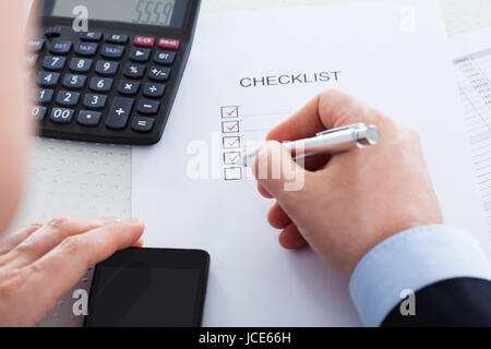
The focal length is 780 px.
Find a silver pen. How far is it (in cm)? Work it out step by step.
Position in the image: (328, 142)
Edge pixels: (242, 159), (379, 132)
Span in pixels = sqrt((379 - 242)**2 + (159 - 132)**2) = 140 px
Actual span ~ 11.5 cm
Depth = focal length * actual span / span in pixels = 780 * 11.5 / 140 = 64.1 cm
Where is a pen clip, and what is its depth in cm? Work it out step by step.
Position in the image: (343, 129)
Edge pixels: (316, 134), (364, 124)
Span in pixels = sqrt((364 - 316)**2 + (134 - 124)**2) = 49 px
Actual span ~ 4.0 cm
Depth = focal length * actual span / span in pixels = 780 * 4.0 / 49 = 63.7 cm
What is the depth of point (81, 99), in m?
0.769
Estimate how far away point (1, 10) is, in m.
0.484
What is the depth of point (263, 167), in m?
0.647
